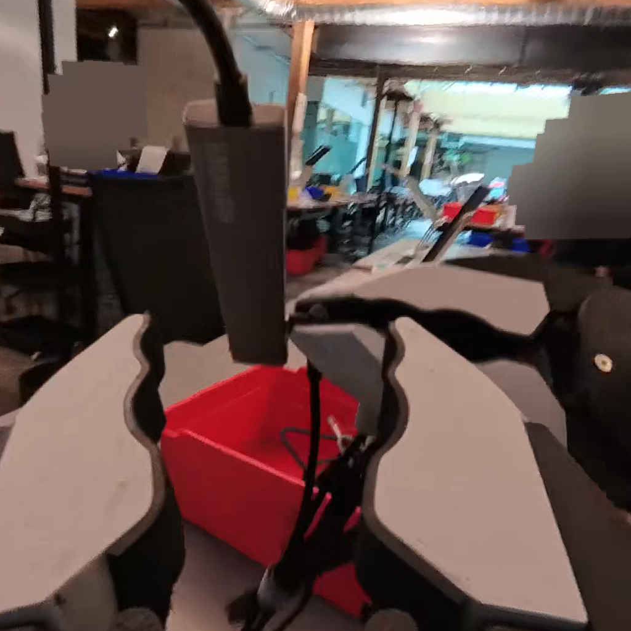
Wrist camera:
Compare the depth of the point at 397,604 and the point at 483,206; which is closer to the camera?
The point at 397,604
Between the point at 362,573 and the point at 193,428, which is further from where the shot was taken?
The point at 193,428
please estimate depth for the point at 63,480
Approx. 7.4 centimetres
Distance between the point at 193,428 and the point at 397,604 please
Approx. 43.2 centimetres
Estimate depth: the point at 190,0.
Approx. 8.6 centimetres
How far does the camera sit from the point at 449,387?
Approx. 10.0 centimetres
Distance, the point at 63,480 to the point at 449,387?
Approx. 7.2 centimetres
